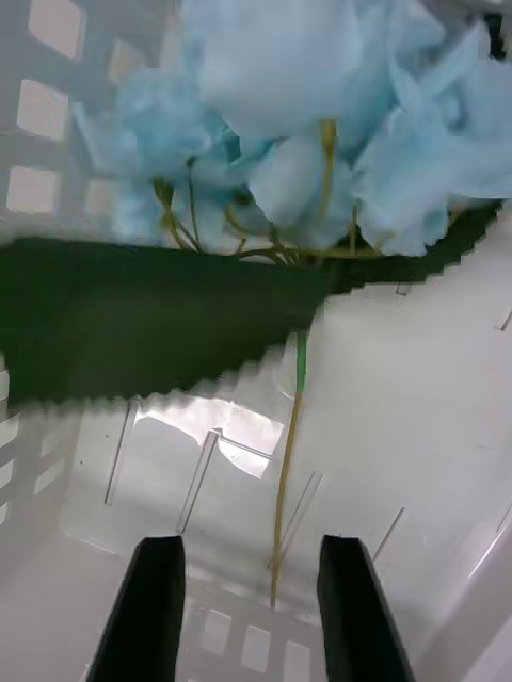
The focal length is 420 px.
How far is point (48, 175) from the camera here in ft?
0.468

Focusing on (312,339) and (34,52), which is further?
(312,339)

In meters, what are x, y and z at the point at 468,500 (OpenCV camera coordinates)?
(0.111, 0.083, 0.215)

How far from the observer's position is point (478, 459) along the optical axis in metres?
0.208

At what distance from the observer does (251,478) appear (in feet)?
0.767

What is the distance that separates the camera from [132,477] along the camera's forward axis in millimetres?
248

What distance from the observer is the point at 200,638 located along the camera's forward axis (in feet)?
0.771

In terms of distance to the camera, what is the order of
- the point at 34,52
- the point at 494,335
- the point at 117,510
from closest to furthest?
the point at 34,52 → the point at 494,335 → the point at 117,510

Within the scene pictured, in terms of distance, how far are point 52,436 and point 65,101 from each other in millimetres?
158

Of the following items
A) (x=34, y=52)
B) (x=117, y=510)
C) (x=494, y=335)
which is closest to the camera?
(x=34, y=52)

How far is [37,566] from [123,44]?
0.270 meters

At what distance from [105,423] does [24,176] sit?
14.6 cm

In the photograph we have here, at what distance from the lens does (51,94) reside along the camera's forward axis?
0.131m

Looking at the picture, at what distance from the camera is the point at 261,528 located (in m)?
0.242

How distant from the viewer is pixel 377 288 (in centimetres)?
19.1

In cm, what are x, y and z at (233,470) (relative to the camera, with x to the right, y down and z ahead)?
(-1.1, 7.2, 23.4)

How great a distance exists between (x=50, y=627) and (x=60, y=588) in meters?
0.020

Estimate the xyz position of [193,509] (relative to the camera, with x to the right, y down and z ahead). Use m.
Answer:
(-0.035, 0.100, 0.247)

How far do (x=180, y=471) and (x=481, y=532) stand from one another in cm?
16.6

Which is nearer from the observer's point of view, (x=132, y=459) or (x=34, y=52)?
(x=34, y=52)

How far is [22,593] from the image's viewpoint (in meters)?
0.227

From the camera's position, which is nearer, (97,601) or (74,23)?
(74,23)
